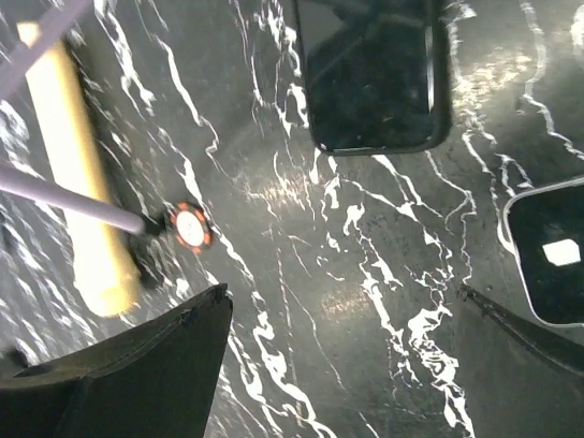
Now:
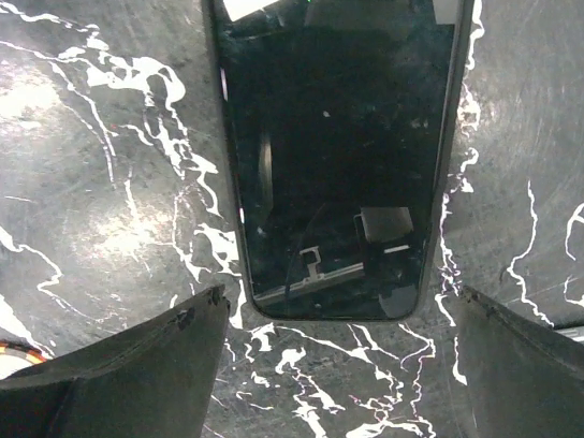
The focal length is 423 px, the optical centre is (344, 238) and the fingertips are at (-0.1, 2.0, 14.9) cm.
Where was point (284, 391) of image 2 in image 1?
[352, 258]
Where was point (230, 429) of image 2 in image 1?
[315, 306]
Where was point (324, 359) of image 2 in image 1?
[379, 217]
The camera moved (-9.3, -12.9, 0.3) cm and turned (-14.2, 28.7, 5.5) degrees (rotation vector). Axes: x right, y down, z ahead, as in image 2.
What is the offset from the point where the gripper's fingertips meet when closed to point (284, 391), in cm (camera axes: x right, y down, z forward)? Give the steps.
Same point in image 1: (352, 258)
Lens distortion: small
Corrected for the turn = (352, 258) rotated by (14.2, -28.7, -5.5) degrees = (116, 156)
Disparity in y = 156 - 391 = -235 px
Pixels from centre = 156 - 238 = -82 px
Depth = (focal length * move down - pixels from centre * move ahead) / disparity = (423 * (-12.9) - (-82) * 0.3) / (-235) = (-5456.7 - (-24.6)) / (-235) = -5432.1 / (-235) = 23.1 cm
Right of the camera = (x - centre x) * depth / focal length = (284 - 344) * 23.1 / 423 = -3.3 cm
Down from the camera = (y - centre y) * depth / focal length = (391 - 238) * 23.1 / 423 = 8.4 cm
Offset = (right, down, depth) - fingertips = (-3.3, 8.4, 23.1) - (-0.1, 2.0, 14.9) = (-3.2, 6.4, 8.2) cm
Between the fingers? no
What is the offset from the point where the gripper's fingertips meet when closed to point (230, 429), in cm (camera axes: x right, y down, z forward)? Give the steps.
Same point in image 1: (315, 306)
Lens distortion: small
Corrected for the turn = (315, 306) rotated by (14.2, -28.7, -5.5) degrees = (77, 215)
Disparity in y = 215 - 429 = -214 px
Pixels from centre = 215 - 238 = -23 px
Depth = (focal length * move down - pixels from centre * move ahead) / disparity = (423 * (-12.9) - (-23) * 0.3) / (-214) = (-5456.7 - (-6.9)) / (-214) = -5449.8 / (-214) = 25.5 cm
Right of the camera ~ -6.9 cm
Down from the camera ~ 11.7 cm
Offset = (right, down, depth) - fingertips = (-6.9, 11.7, 25.5) - (-0.1, 2.0, 14.9) = (-6.8, 9.7, 10.6) cm
Between the fingers? no
